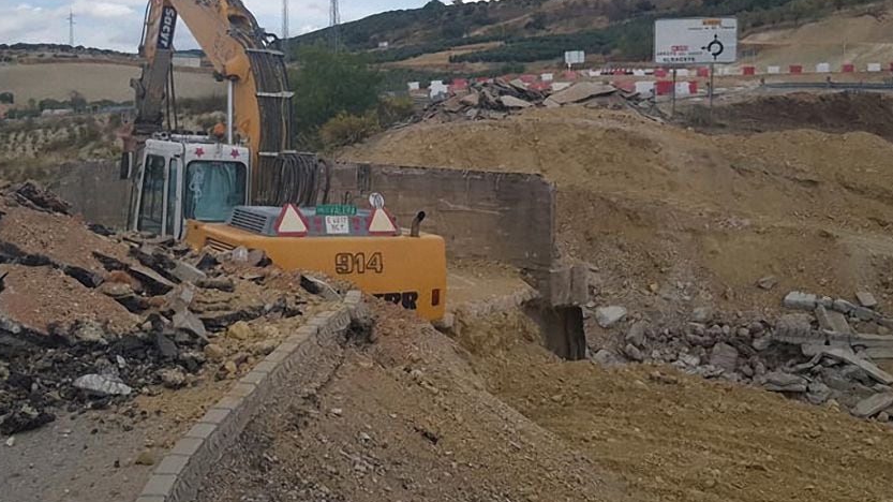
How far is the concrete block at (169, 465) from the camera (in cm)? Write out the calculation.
Endpoints: (153, 471), (189, 457)
Actual size ≈ 14.6 cm
Apparent size = √((189 - 153)² + (471 - 457)²) = 39 px
Focal length ≈ 1070 px
Depth = focal length · actual size / apparent size = 1070 · 14.6 / 39 = 400.6 cm
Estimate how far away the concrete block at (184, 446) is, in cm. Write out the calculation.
Endpoints: (168, 454), (203, 441)
Actual size ≈ 14.9 cm
Apparent size = √((203 - 168)² + (454 - 441)²) = 37 px
Depth = focal length · actual size / apparent size = 1070 · 14.9 / 37 = 430.9 cm
